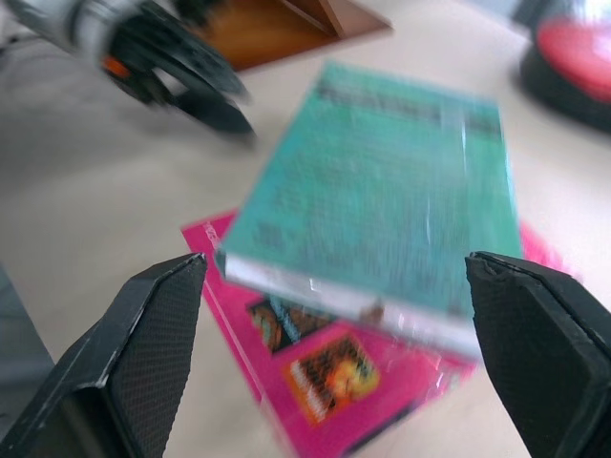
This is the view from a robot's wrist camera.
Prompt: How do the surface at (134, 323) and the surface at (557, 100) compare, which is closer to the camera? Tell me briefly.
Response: Should be the surface at (134, 323).

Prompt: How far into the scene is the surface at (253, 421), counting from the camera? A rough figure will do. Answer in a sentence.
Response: It's about 204 millimetres away.

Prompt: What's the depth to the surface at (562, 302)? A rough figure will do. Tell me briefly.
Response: About 68 millimetres from the camera.

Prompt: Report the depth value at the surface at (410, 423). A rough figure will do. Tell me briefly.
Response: 210 millimetres or so.

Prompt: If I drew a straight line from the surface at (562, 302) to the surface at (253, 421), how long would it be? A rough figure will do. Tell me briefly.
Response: Looks like 180 millimetres.

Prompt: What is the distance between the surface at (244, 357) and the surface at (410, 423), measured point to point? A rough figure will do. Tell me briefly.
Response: 102 millimetres or so.

